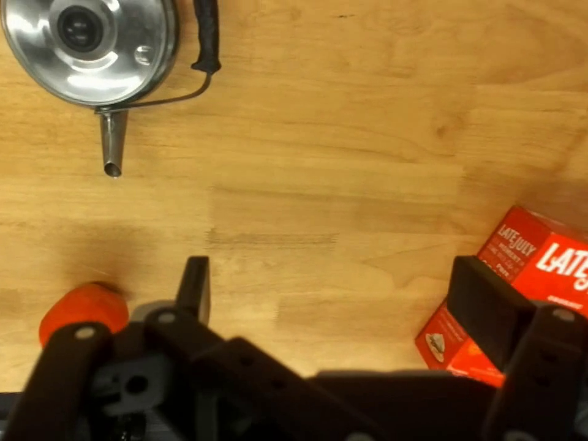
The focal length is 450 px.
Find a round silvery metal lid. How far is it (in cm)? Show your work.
Pixel: (94, 46)
Endpoints: (14, 52), (174, 52)
Size in the image = 174 - 14 = 160 px
Actual size: about 9.4 cm
Distance = focal length * actual size / size in the image = 450 * 9.4 / 160 = 26.4 cm
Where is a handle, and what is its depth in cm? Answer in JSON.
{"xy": [203, 63], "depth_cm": 30.2}
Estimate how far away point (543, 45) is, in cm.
38.5
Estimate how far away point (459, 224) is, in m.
0.47
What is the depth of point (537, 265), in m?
0.43
